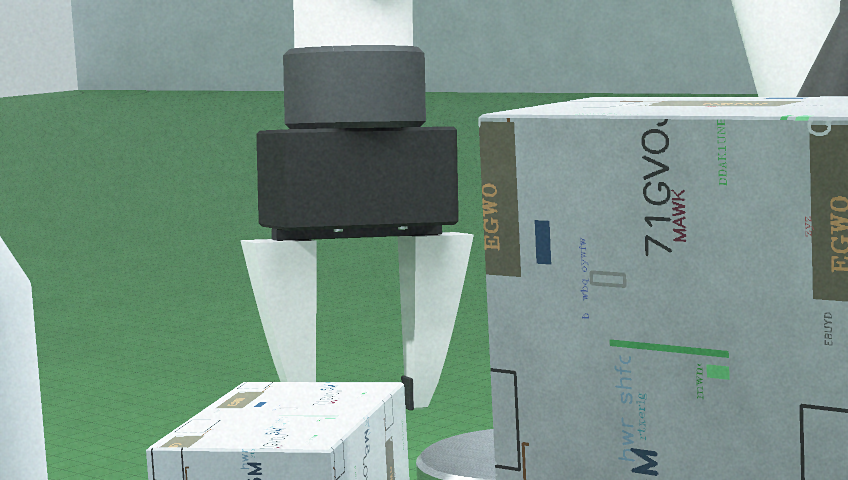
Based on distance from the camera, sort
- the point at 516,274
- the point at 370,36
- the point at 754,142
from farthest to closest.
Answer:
the point at 370,36 → the point at 516,274 → the point at 754,142

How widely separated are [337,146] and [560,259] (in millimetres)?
426

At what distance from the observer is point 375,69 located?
0.88 metres

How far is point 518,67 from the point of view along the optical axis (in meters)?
4.57

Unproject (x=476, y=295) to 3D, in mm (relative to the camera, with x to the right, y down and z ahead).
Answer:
(50, 53, 1714)

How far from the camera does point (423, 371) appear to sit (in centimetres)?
92.3

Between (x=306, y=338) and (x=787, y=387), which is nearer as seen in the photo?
(x=787, y=387)

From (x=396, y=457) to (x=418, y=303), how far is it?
30.3cm

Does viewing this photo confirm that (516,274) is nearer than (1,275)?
No

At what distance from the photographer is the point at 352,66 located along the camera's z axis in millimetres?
875

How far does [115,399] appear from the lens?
1356mm

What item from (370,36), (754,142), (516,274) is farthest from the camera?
(370,36)

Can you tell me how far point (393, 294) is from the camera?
1744 millimetres

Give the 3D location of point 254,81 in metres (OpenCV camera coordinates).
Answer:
(-0.499, -0.466, 5.260)

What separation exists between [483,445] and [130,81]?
506.7 cm

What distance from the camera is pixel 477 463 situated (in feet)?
2.27

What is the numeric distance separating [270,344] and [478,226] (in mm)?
1285

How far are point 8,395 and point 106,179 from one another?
2.58m

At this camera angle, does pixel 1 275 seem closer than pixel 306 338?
Yes

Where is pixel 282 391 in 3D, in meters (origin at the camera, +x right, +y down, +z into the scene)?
(-0.049, 0.053, 0.624)

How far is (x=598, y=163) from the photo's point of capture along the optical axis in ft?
1.49

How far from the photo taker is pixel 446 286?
0.92 meters

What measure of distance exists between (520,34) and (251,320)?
298.6 cm
